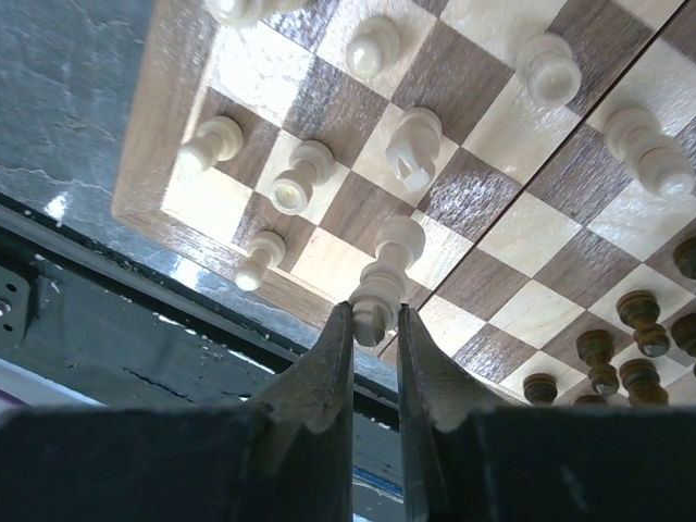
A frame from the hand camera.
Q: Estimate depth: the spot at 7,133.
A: around 0.237 m
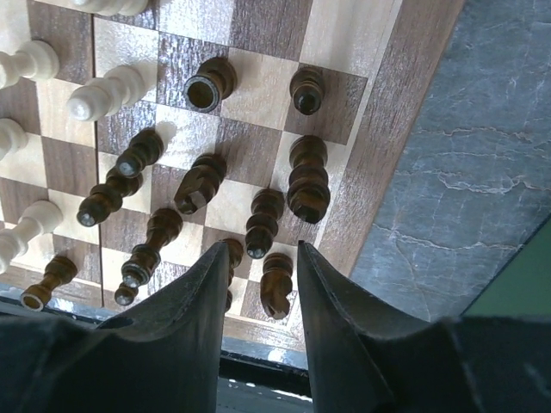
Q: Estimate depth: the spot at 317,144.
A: around 0.164 m
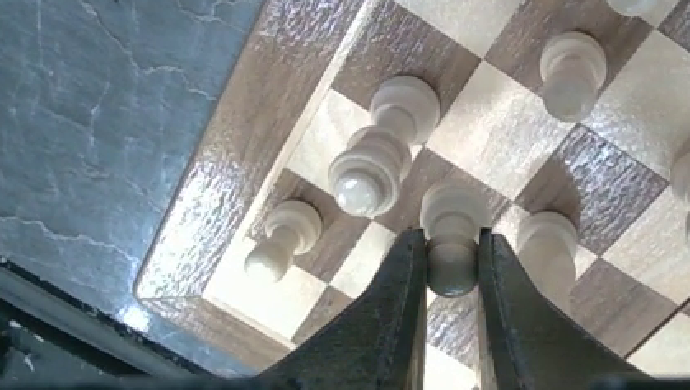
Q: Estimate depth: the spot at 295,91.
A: around 0.198 m
